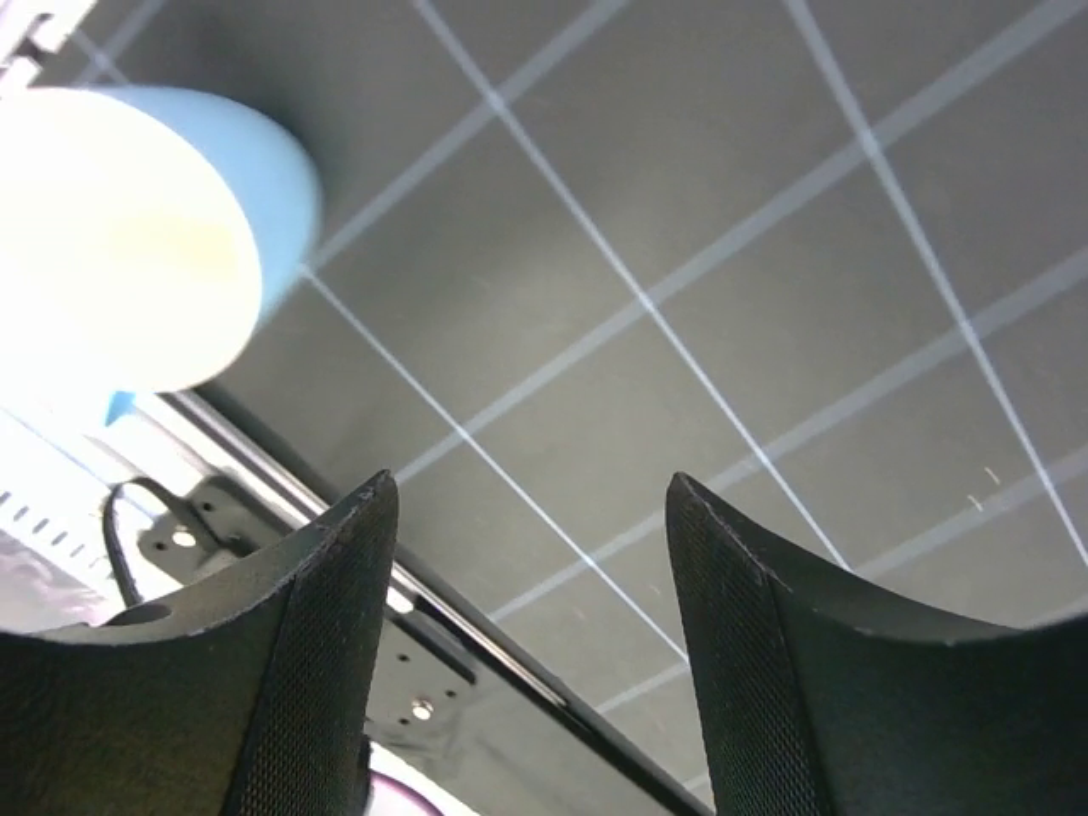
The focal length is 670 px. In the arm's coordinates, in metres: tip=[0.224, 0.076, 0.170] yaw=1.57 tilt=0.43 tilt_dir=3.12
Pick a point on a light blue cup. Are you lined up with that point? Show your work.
Light blue cup: at (262, 162)
Going straight down, the gripper lands at: (530, 292)
Error right in the picture ≈ -0.082 m
Error up in the picture ≈ 0.061 m
Picture right, in the arm's axes = (cos(yaw), sin(yaw)) = (cos(1.57), sin(1.57)) = (0.001, 1.000)
Picture up, in the arm's axes = (-sin(yaw), cos(yaw)) = (-1.000, 0.001)
Move = error right × picture right + error up × picture up = -0.082 × (0.001, 1.000) + 0.061 × (-1.000, 0.001) = (-0.061, -0.082) m
Target = tip + move = (0.224, 0.076) + (-0.061, -0.082) = (0.163, -0.006) m
Distance to move = √((-0.061)² + (-0.082)²) = 0.102 m
Lined up (within 0.02 m)? 0.102 ≥ 0.02, so no
